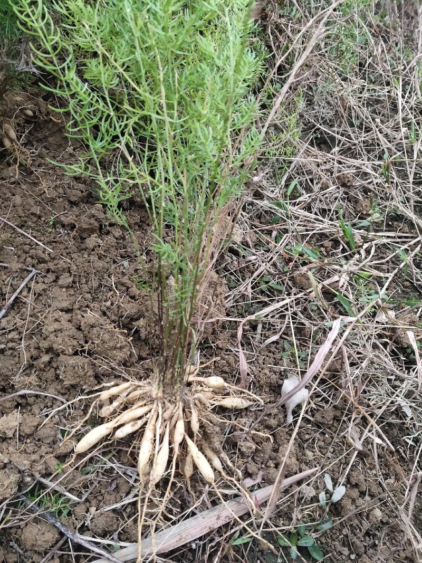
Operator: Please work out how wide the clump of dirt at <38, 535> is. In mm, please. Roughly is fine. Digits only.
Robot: 40
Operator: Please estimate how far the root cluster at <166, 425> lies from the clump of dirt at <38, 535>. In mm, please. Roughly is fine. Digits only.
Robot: 169
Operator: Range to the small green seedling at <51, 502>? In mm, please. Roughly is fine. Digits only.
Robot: 606
